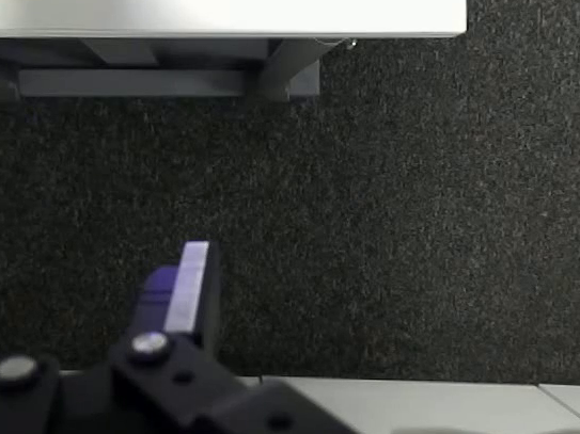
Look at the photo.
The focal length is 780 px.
Compute the depth of point x=449, y=190 in camera coordinates. Give it in m. A rough figure will do.
1.3 m
How far is point x=38, y=392 located from point x=37, y=237 in m? A rough figure will do.
1.4 m
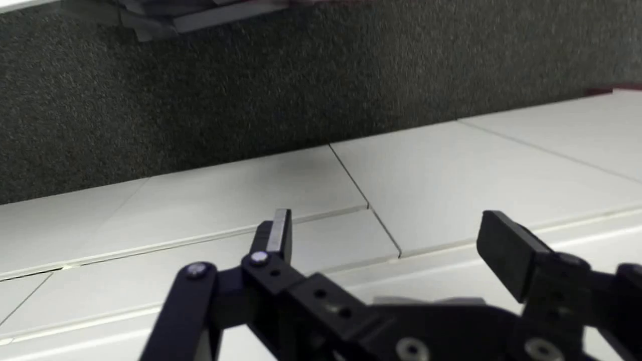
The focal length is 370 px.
Compute the depth of point x=245, y=72 in camera coordinates. Give it in m. A rough figure will do.
1.4 m
How far is point x=495, y=101 located from point x=591, y=285 in m? A rough figure will do.
1.5 m
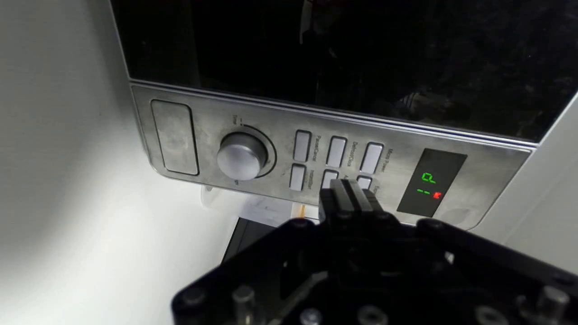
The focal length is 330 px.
Compute the depth of point x=240, y=102 in camera coordinates. Give it in m. A rough figure will do.
0.2 m
How far is point x=494, y=64 located from point x=20, y=46 in m? A rough figure will do.
0.2 m
